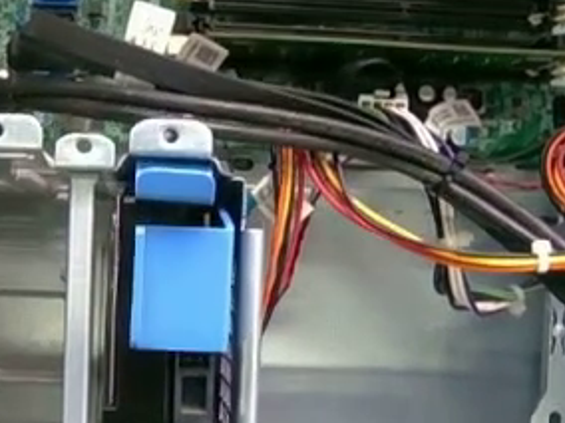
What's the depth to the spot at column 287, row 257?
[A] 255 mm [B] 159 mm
A
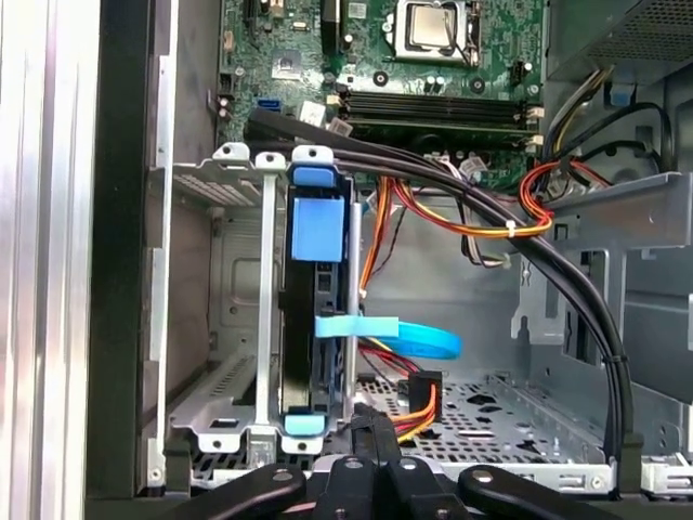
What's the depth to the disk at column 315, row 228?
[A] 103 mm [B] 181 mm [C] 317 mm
B
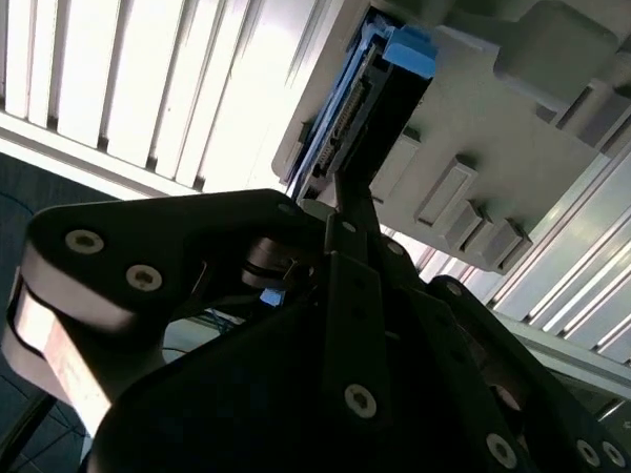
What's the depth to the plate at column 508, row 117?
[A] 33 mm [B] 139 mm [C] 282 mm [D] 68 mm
C
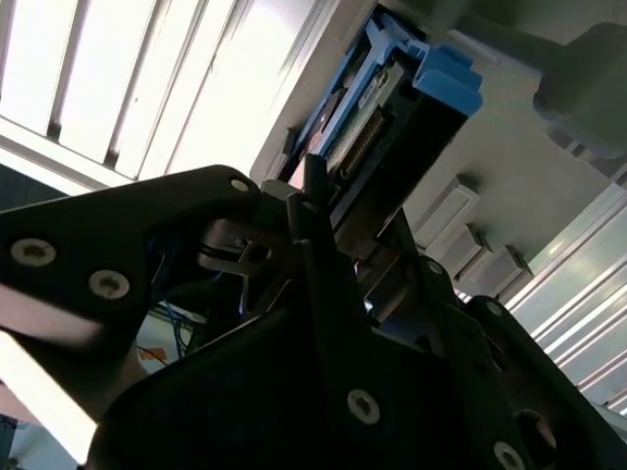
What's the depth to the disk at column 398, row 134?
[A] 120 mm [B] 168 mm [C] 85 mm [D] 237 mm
A
